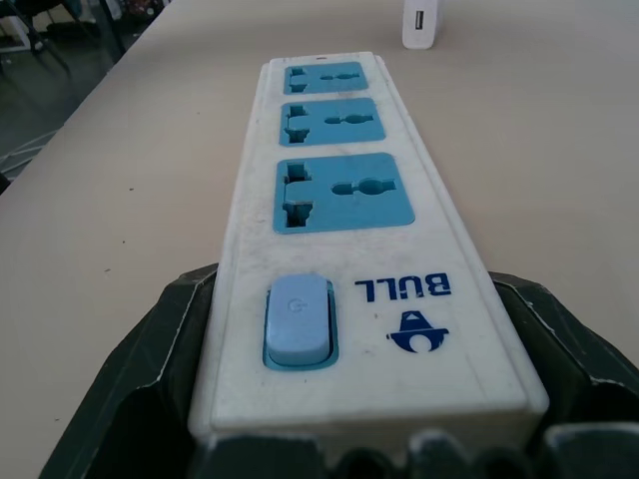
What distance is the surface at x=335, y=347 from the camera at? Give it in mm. approx. 68 mm
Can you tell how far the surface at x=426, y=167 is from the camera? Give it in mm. approx. 108 mm
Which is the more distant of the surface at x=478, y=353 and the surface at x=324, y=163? the surface at x=324, y=163
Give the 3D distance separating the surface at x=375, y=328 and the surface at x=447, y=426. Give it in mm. approx. 19 mm
